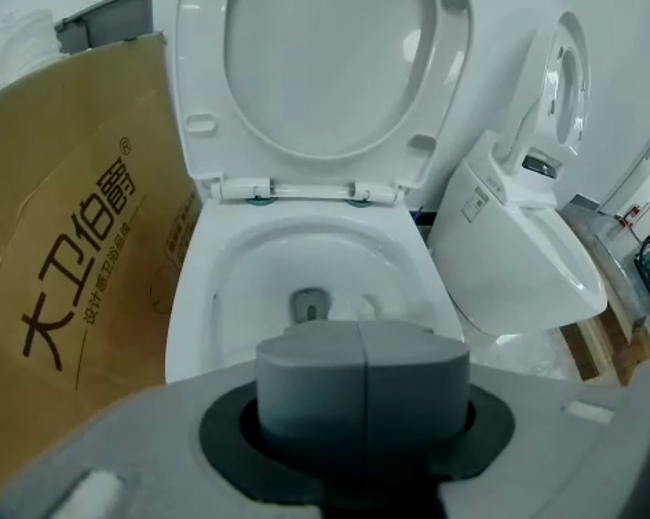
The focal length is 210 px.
**Question:** Out of the spot at pixel 186,160 and the spot at pixel 478,77, which one is the farther away?
**Answer:** The spot at pixel 478,77

**Question:** camera to the spot at pixel 446,326 distance pls
Give it in m.
**Answer:** 0.233 meters

**Question:** From this vantage point, how far off is the spot at pixel 504,219? Give it in m.
**Answer:** 0.417 meters

**Question:** Seen from the camera, which is farther off, the spot at pixel 514,359 or the spot at pixel 528,280?
**Answer:** The spot at pixel 514,359

**Question:** What's the distance from my viewpoint to the spot at pixel 302,220? Give it in m.
**Answer:** 0.330 meters

**Question:** Distance of the spot at pixel 514,359 relative to the spot at pixel 302,220? Give it in m.
**Answer:** 0.908 meters

